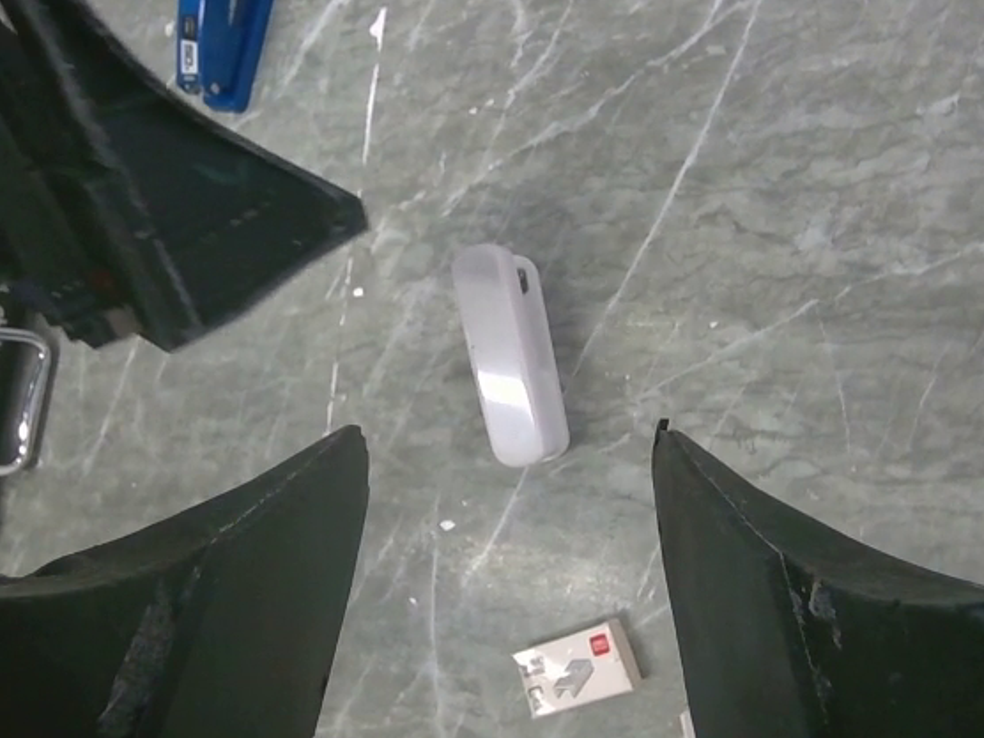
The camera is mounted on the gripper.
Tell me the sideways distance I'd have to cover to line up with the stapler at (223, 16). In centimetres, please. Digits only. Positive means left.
18.8

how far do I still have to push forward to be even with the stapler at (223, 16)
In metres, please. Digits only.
0.349

